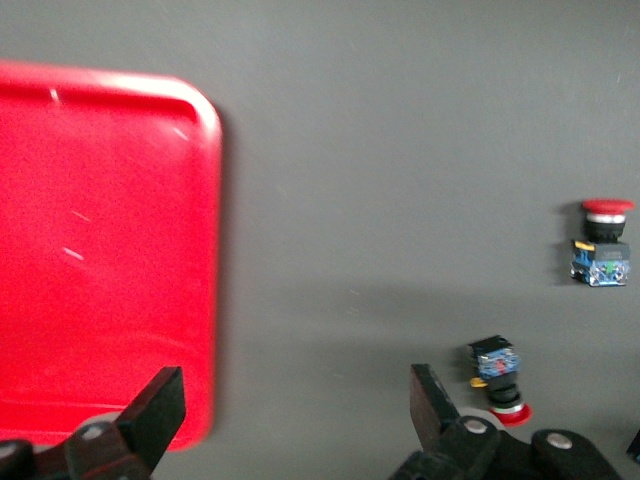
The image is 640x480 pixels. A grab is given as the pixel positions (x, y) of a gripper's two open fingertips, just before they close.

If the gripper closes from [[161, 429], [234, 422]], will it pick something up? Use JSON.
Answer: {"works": true}

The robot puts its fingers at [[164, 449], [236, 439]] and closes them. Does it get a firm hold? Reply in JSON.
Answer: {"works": false, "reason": "slips"}

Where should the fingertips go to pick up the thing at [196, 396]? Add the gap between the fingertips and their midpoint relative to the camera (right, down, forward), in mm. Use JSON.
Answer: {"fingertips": [[184, 404], [223, 384]], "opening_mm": 45, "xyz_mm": [-118, 148, 380]}

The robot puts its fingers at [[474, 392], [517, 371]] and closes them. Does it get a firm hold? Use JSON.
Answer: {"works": true}

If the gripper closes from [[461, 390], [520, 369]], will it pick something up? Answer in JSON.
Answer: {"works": true}

